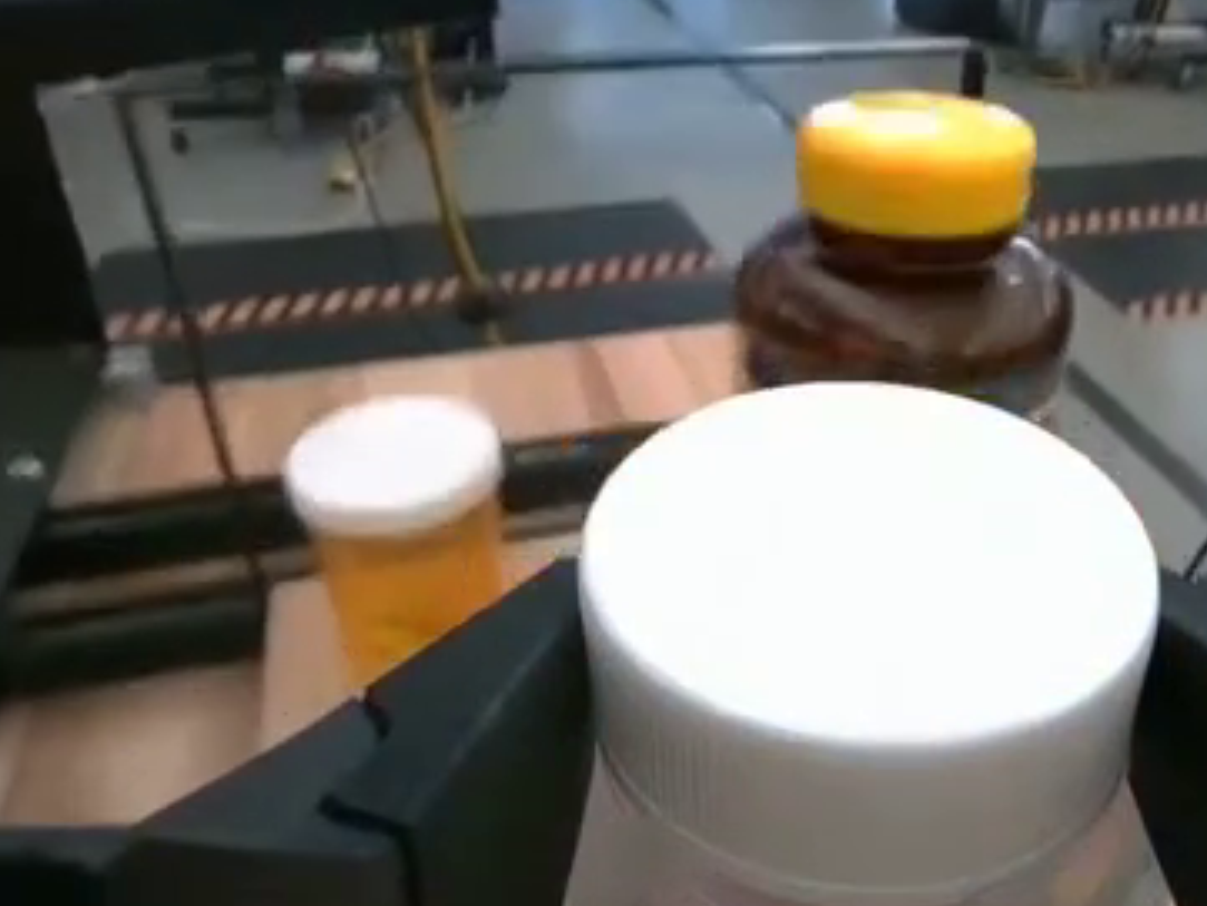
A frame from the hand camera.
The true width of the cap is 4.4 cm.
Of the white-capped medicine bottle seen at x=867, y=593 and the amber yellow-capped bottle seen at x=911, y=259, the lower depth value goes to the white-capped medicine bottle.
